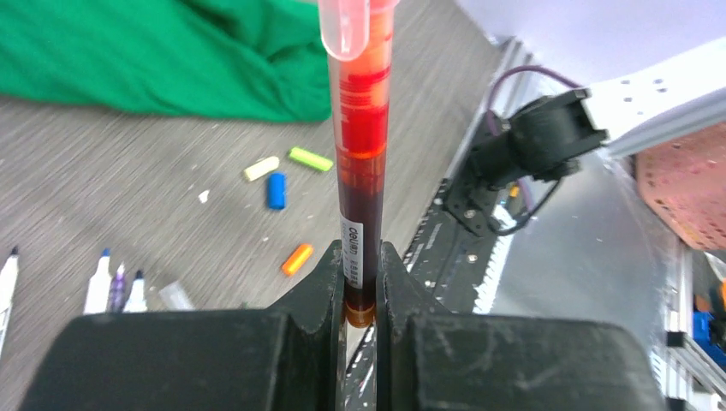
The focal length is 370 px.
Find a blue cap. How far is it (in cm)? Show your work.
Position in the image: (276, 181)
Opposite edges: (276, 173), (276, 209)
Size in the image = 209 − 173 = 36 px
Actual size ≈ 3.3 cm
Depth = focal length × actual size / size in the image = 370 × 3.3 / 36 = 33.9 cm
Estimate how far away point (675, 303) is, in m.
0.676
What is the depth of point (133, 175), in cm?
28.9
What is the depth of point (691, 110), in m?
0.616
